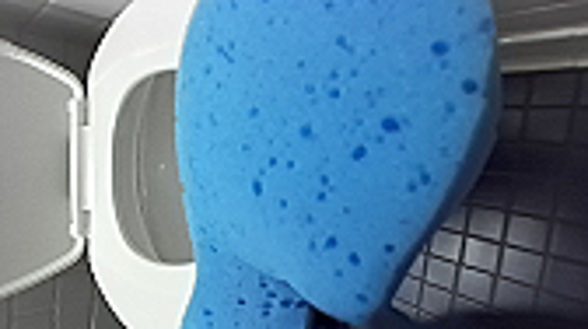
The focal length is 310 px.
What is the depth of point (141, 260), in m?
0.348
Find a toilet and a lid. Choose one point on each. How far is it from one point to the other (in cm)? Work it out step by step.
Toilet: pixel (89, 187), depth ≈ 45.7 cm
Lid: pixel (40, 92), depth ≈ 44.5 cm
Gap in the image plane ≈ 15.4 cm
Depth gap = 45.7 - 44.5 = 1.2 cm
Distance = sqrt(gap in the image plane^2 + depth gap^2) = sqrt(15.4^2 + 1.2^2) = 15.4 cm
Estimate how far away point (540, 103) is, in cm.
43.0
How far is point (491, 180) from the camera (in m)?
0.472
